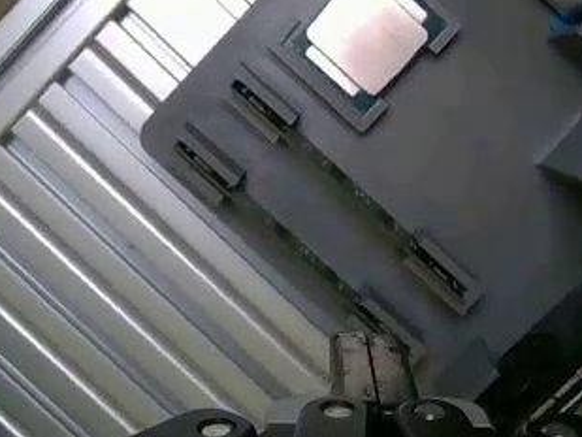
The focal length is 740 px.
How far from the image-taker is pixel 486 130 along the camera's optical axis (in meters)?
0.331

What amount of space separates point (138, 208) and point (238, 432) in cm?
25.9

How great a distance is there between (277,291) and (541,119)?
14.5cm

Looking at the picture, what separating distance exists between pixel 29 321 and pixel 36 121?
3.79 inches

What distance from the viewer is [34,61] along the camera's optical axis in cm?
34.5

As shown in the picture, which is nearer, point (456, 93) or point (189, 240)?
point (456, 93)

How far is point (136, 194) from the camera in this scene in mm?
353

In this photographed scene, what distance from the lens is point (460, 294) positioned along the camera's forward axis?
32.6 cm

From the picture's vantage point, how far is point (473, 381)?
1.052 feet

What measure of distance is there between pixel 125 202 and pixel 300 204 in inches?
3.30

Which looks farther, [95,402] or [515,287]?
[95,402]

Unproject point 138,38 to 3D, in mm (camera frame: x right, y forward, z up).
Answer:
(-72, 343, 85)

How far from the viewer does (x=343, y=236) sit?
34.2 centimetres

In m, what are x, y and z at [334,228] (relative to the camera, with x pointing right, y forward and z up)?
(0.020, 0.342, -0.004)

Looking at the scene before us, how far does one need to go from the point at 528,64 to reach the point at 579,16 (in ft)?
0.106

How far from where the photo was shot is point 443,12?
313 mm

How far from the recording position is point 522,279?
0.342m

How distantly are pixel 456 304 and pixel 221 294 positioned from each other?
0.361 feet

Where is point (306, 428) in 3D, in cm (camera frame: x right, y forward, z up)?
(0.2, 10.7, -2.9)

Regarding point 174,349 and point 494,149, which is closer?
point 494,149

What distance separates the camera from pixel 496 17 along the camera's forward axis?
0.323 metres
